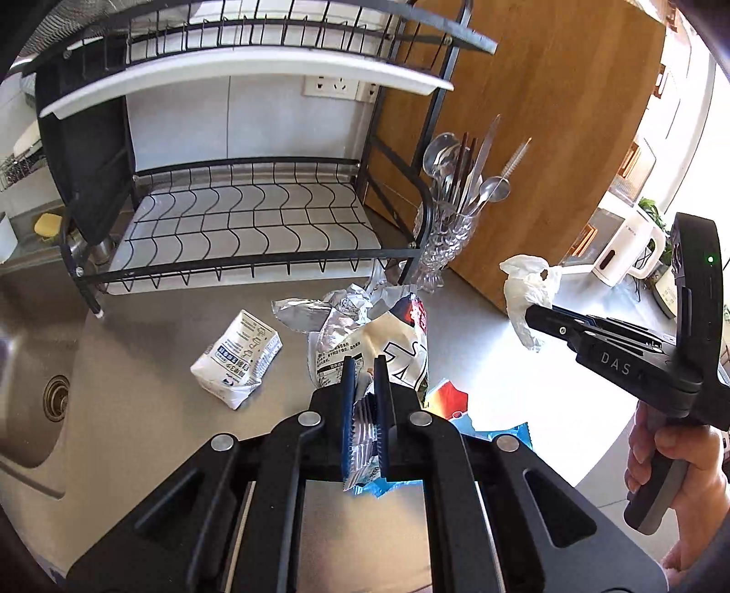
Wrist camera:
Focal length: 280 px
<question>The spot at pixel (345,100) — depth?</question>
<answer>376 millimetres</answer>
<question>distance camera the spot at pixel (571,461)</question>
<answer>238 millimetres</answer>
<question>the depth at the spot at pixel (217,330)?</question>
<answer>270 millimetres</answer>
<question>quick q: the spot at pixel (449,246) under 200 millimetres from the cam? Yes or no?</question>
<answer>no</answer>
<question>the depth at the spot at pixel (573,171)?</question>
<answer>233 millimetres</answer>
